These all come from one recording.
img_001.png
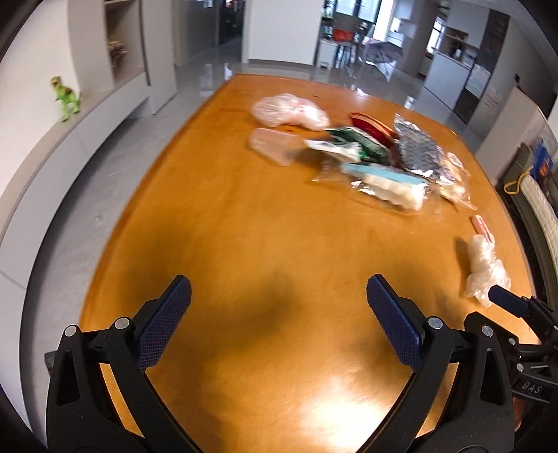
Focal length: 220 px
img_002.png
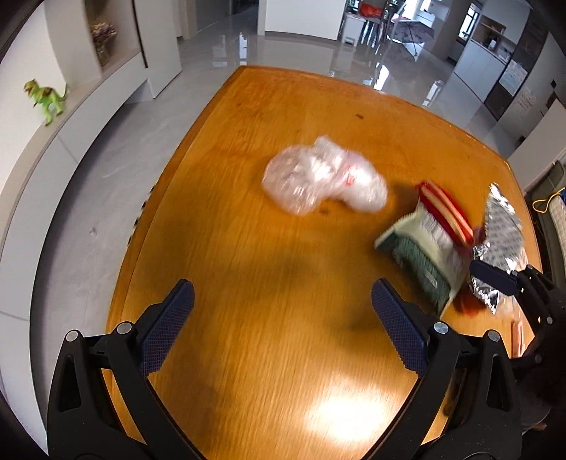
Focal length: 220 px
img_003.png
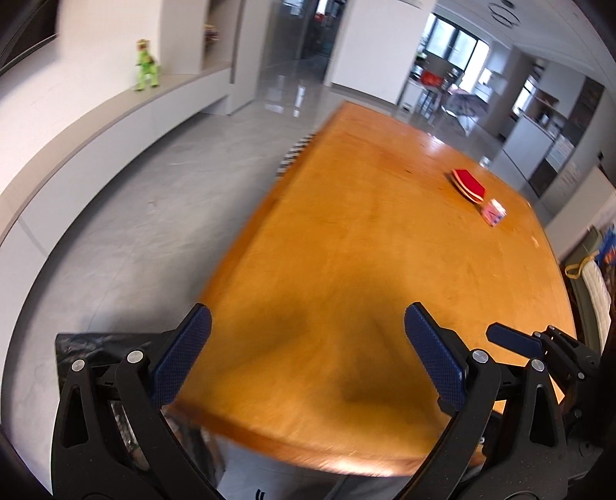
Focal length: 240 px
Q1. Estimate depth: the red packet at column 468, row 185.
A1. 0.39 m

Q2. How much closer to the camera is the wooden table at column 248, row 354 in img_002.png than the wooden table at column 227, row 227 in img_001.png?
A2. 0.06 m

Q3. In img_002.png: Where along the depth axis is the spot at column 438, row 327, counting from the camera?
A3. 0.06 m

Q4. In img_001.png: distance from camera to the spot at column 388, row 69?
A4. 3.04 m

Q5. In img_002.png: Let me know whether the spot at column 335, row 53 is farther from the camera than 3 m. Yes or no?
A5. no

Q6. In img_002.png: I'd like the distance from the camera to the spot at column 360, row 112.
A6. 0.30 m

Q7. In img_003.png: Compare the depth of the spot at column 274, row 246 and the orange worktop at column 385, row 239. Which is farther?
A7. the orange worktop at column 385, row 239

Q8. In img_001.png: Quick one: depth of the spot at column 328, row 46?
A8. 1.82 m

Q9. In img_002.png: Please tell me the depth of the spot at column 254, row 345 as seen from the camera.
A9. 0.15 m

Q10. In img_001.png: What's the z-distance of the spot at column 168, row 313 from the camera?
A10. 0.08 m

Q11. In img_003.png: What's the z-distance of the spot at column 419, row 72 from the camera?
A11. 2.22 m

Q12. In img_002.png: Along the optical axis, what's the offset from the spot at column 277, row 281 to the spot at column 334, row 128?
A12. 0.09 m

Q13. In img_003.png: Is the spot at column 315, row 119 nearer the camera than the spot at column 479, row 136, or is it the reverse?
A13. the spot at column 315, row 119

